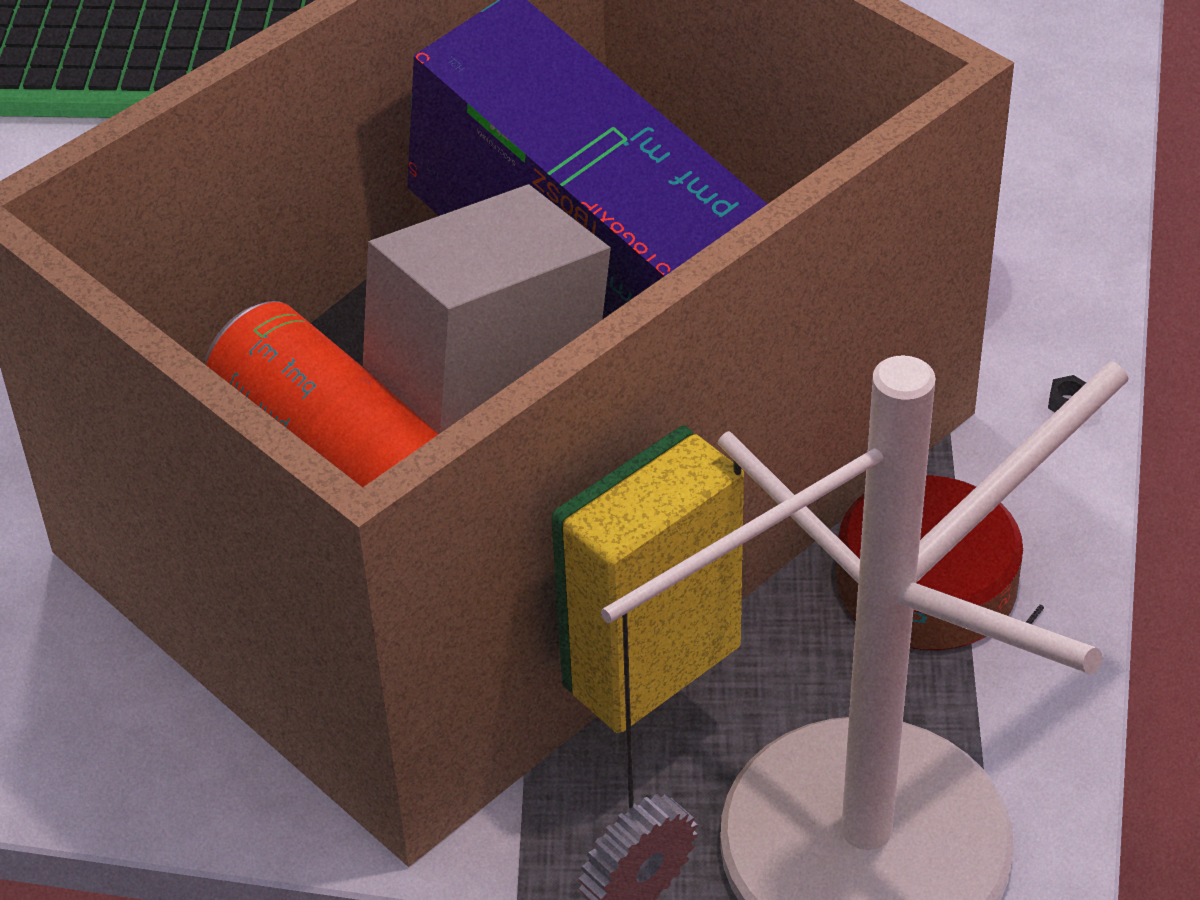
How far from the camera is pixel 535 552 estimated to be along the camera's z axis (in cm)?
102.7

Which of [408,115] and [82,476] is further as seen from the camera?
[408,115]

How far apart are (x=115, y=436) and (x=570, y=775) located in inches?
9.81

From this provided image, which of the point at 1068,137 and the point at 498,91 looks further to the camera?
the point at 1068,137

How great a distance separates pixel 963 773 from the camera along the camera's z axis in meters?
1.09

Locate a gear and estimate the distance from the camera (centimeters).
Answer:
[640,852], 91.8 centimeters

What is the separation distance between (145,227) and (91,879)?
0.951ft

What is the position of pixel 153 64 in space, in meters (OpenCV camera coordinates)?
(-0.258, -0.223, 1.455)

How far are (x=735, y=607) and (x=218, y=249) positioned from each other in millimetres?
303

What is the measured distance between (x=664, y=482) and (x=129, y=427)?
0.23 meters

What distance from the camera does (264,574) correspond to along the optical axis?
1024mm

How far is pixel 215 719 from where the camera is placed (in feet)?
3.76

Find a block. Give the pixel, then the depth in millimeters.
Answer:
(478, 300), 1022 millimeters

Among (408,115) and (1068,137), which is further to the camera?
(1068,137)

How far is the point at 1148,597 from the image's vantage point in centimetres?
237.2

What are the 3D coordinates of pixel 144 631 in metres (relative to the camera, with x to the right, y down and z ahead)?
(-0.213, 0.085, 1.179)

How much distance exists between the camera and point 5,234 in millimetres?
1046

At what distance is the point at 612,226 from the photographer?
108.0 centimetres

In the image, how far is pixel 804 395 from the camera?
1124 millimetres
